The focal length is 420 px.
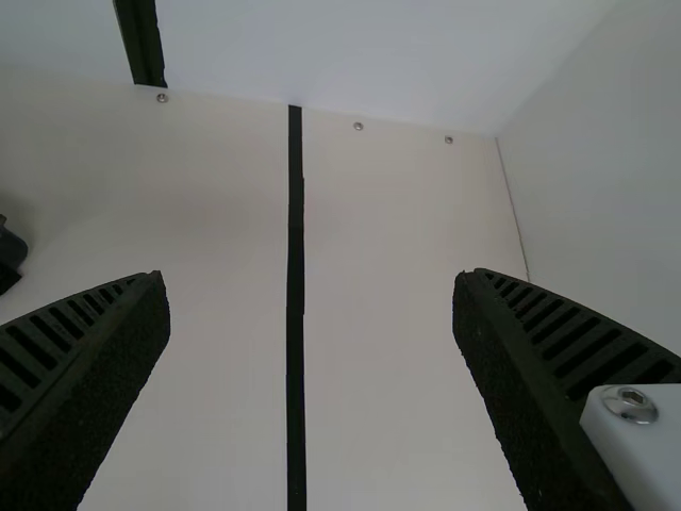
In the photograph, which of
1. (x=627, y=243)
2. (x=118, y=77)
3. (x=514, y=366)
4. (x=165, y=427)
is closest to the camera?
(x=514, y=366)

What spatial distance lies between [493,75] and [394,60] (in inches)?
5.36

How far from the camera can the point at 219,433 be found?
383 millimetres

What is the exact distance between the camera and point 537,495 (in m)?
0.068

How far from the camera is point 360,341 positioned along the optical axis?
1.496ft

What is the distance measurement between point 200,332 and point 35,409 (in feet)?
1.202

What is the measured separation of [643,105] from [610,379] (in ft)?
1.526

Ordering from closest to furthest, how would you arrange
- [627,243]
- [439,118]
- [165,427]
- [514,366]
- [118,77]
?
[514,366]
[165,427]
[627,243]
[118,77]
[439,118]

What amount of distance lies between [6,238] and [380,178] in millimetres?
413

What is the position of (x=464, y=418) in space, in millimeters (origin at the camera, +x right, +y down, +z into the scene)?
(133, 178, 450)

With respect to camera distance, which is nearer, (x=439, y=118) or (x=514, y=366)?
(x=514, y=366)

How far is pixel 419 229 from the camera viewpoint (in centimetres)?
54.0

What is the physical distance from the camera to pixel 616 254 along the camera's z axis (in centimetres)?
43.7

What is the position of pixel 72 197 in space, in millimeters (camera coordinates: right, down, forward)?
(-286, -61, 441)

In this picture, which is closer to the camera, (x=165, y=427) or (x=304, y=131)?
(x=165, y=427)

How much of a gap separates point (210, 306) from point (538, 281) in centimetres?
40.9

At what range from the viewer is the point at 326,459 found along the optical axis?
0.398m

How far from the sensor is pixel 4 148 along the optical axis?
444 millimetres

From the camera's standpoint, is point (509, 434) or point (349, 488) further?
point (349, 488)

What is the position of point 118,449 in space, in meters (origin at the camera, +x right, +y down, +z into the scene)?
(-0.193, 0.169, 0.358)

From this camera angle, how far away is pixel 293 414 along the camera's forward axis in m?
0.407

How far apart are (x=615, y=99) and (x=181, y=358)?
52.7cm

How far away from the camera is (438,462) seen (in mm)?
423
